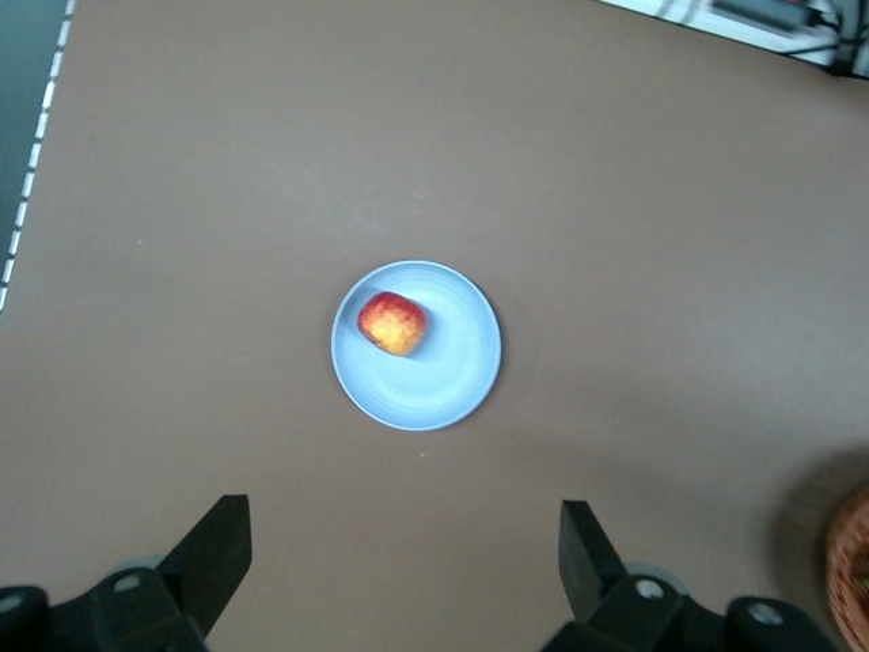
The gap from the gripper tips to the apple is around 386 millimetres.
